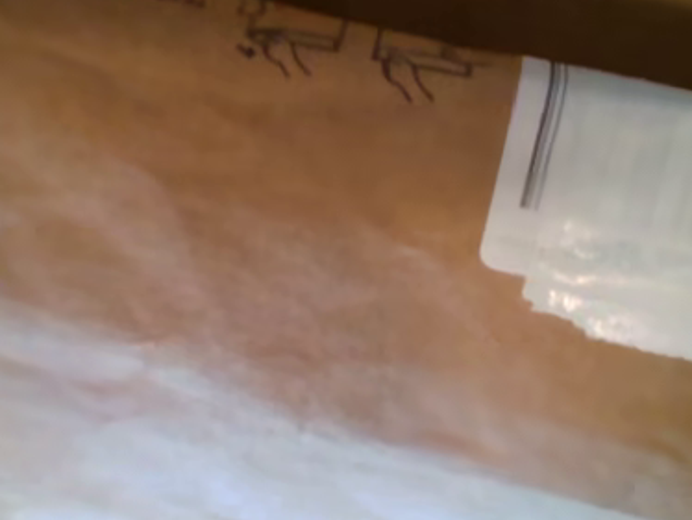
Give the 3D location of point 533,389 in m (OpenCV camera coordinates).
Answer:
(0.038, 0.026, 0.232)

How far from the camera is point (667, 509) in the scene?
25.0 centimetres

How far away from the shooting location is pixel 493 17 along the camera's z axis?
0.272 meters

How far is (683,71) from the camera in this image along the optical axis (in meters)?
0.269

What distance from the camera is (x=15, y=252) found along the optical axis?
22.5 cm

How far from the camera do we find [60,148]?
21.0 centimetres

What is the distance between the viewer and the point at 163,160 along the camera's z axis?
0.688 ft

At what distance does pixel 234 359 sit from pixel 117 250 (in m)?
0.035

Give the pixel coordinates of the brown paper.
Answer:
(243, 315)

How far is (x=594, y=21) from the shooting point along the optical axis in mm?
267

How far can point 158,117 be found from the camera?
207 millimetres

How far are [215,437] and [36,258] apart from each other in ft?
0.196

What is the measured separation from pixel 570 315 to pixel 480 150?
0.129 feet

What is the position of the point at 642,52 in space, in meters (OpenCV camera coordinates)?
(0.070, -0.049, 0.269)

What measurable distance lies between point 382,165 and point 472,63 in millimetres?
25
